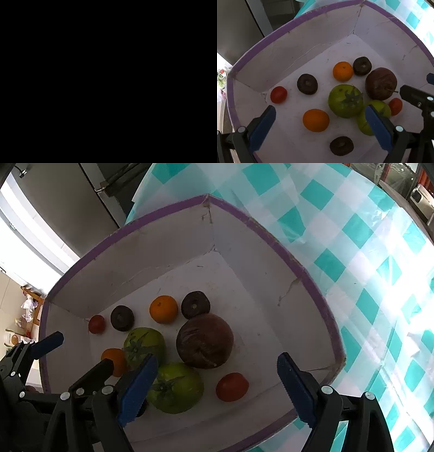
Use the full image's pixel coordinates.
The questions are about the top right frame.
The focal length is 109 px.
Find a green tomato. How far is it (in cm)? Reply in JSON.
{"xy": [345, 101], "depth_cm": 15.7}
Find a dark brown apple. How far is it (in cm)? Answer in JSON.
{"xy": [381, 83], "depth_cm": 16.9}
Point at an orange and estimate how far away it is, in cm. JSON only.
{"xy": [316, 120], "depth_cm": 16.1}
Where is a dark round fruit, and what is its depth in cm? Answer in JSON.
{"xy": [341, 145], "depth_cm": 15.6}
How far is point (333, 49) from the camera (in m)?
0.261
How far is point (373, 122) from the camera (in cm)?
8.6
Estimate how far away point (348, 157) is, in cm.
16.4
